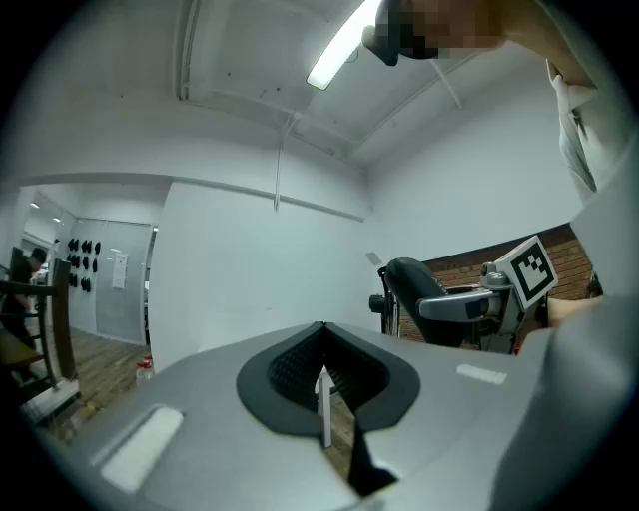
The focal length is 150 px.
Question: From this vantage point, how far off is the spot at (270,225), in metres?
Answer: 1.32 metres

Question: From this vantage point, how far off is the spot at (445,258), in metres?
Answer: 1.33 metres

Question: From this vantage point, how far off is the spot at (286,210), in metres?
Answer: 1.43 metres

Question: From this vantage point, how far off is the spot at (268,352), in metres?
Answer: 0.07 metres

Question: From this vantage point, how far off is the spot at (198,175), in metres?
Answer: 0.98 metres

